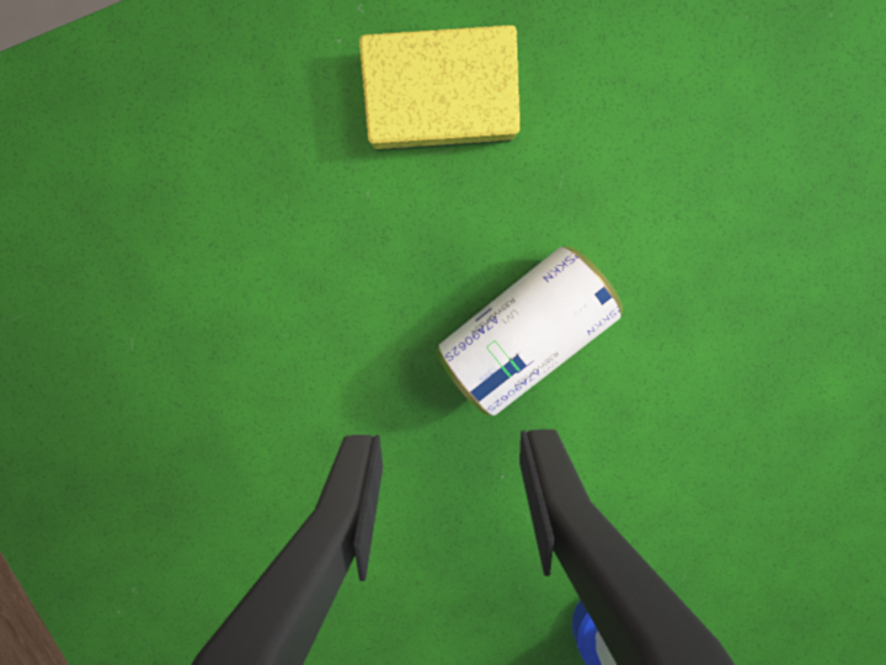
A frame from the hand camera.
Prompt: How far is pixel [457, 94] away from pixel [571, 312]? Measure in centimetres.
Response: 16.5

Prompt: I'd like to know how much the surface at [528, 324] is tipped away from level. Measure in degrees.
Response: 20

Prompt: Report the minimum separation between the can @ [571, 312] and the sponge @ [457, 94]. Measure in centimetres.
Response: 8.4

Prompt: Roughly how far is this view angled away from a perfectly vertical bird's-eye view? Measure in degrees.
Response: 10

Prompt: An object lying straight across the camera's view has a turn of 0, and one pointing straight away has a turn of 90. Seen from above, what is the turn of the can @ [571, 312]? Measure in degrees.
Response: 39

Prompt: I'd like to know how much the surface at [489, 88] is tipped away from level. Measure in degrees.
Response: 0

